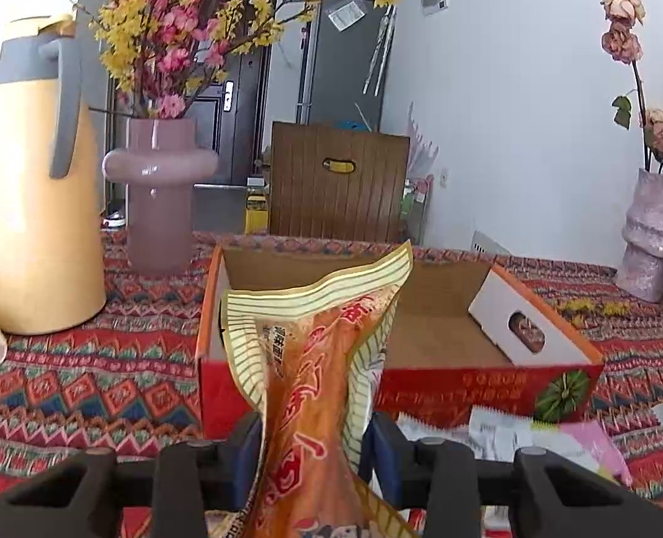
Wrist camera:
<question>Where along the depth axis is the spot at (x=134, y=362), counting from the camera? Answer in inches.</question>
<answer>approx. 15.0 in</answer>
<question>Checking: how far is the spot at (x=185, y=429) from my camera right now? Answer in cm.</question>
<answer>approx. 31.2 cm</answer>
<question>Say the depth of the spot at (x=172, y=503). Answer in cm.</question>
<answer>approx. 7.0 cm</answer>
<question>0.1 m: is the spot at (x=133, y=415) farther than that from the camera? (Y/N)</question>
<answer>Y</answer>
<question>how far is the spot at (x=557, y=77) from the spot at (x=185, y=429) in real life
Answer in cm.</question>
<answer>approx. 142.8 cm</answer>
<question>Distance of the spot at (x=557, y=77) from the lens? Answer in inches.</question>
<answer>approx. 48.8 in</answer>
